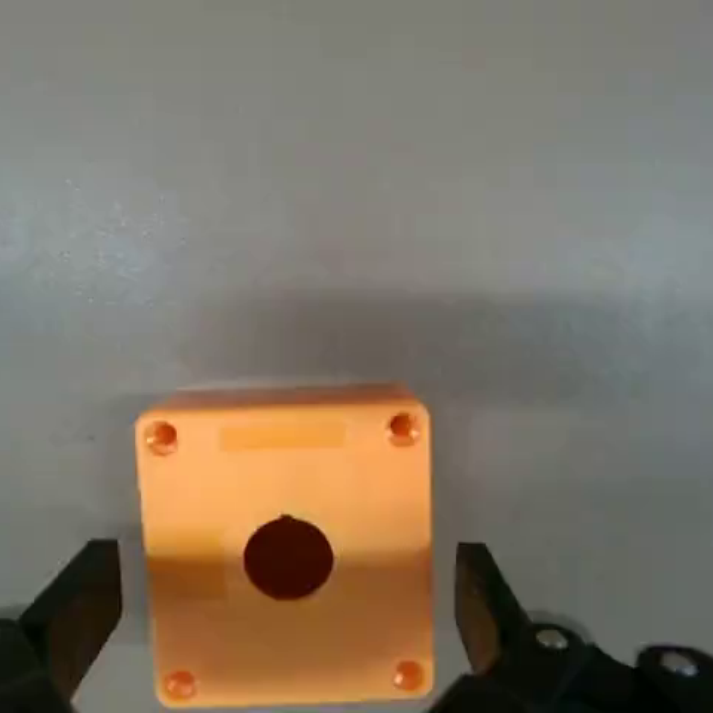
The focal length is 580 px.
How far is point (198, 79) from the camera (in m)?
0.158
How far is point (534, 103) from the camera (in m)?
0.160
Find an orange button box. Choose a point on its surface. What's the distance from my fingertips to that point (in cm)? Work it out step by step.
Where the fingertips would meet: at (291, 551), depth ≈ 15.6 cm
Orange button box: at (285, 490), depth ≈ 14.1 cm
Ahead = object depth - fingertip depth = 14.1 - 15.6 = -1.5 cm
Right of the fingertips ≈ -0.1 cm
Down from the fingertips ≈ -2.0 cm
Total distance = √(ahead² + right² + down²) = √((-1.5)² + (-0.1)² + (-2.0)²) = 2.5 cm
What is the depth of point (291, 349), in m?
0.167
